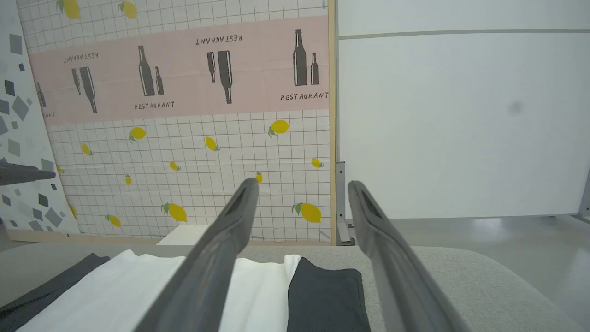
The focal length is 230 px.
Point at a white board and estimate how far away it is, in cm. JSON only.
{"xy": [463, 142], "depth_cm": 98.3}
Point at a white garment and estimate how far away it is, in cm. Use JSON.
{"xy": [105, 303], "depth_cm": 31.3}
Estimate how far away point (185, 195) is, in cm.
99.4
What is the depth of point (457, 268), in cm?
35.7
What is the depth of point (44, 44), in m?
0.882
